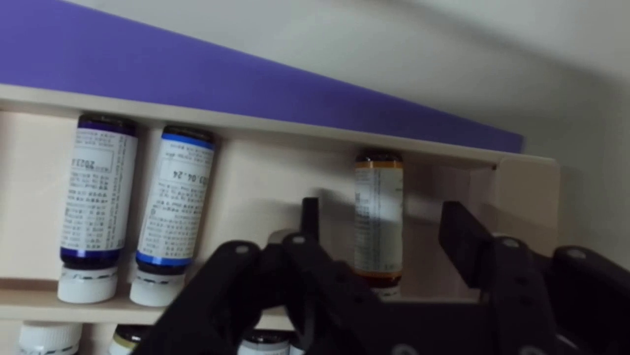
> What's the straight distance from pixel column 468, row 117 over to the white-labelled indigo-banded bottle at column 98, row 192, in m? Number only.
0.197
> How much distance separates the camera from pixel column 39, row 127, in m? Number only.
0.165
> What depth would a depth sensor at the camera report for the white-labelled blue-banded bottle at column 176, row 202, in m? Number only.
0.161
> Need the farther of the white-labelled indigo-banded bottle at column 98, row 192 and pixel column 393, row 41 from the camera.
pixel column 393, row 41
> distance from camera to pixel column 468, row 117, in m? Number only.
0.214
> depth from camera for pixel column 61, row 188
Measure in m. Number only.
0.167
